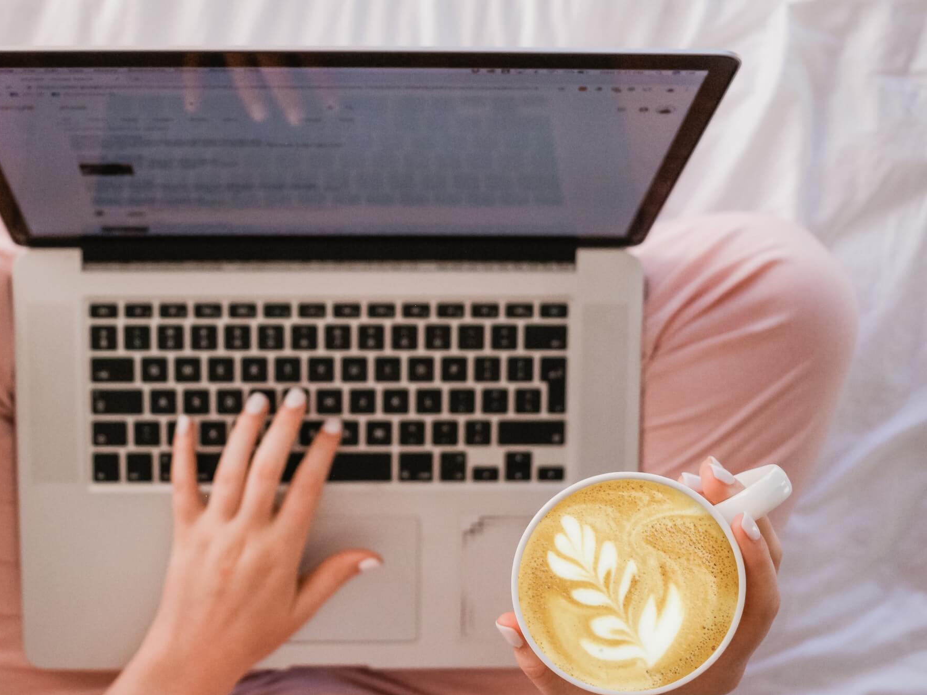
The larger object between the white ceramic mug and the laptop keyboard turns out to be the laptop keyboard.
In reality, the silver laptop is 36.3 cm wide.
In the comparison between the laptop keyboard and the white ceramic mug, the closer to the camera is the white ceramic mug.
